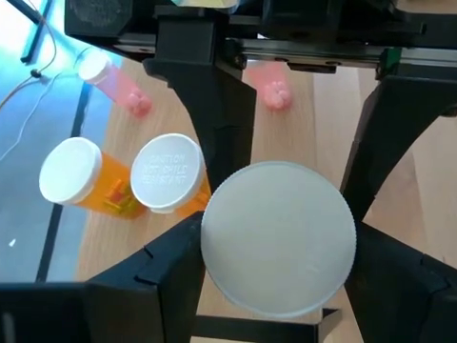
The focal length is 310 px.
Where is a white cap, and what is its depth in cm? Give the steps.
Position in the image: (279, 234)
Endpoints: (250, 310), (306, 168)
Size in pixels = √((306 − 250)² + (310 − 168)²) = 153 px
Actual size ≈ 5.0 cm
Distance = focal length × actual size / size in pixels = 310 × 5.0 / 153 = 10.1 cm
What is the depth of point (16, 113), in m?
2.047
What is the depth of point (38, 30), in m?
2.361
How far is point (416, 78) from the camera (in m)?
0.096
